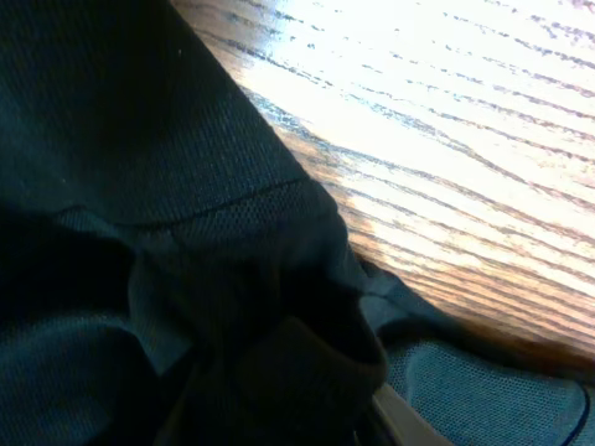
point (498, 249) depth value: 13.0 cm
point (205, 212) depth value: 8.9 cm
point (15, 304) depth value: 9.9 cm
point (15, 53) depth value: 7.3 cm
